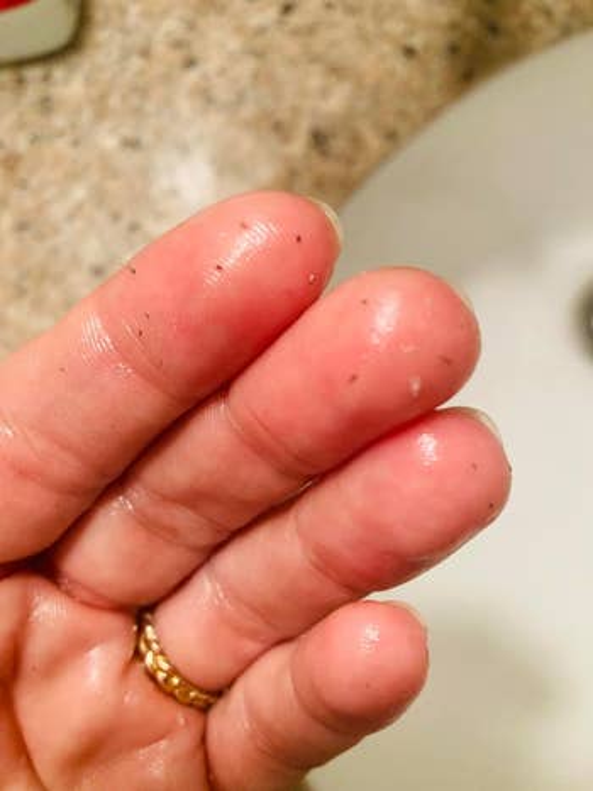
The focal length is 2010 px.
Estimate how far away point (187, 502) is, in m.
0.317
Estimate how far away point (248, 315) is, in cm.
29.1
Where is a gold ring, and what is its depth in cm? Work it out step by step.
Pixel: (166, 668)
Endpoints: (138, 617), (202, 710)
Size in the image = √((202 − 138)² + (710 − 617)²) = 113 px
Physical size ≈ 1.9 cm
Depth = focal length × physical size ÷ size in the image = 2010 × 1.9 ÷ 113 = 33.8 cm
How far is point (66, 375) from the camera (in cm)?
30.7
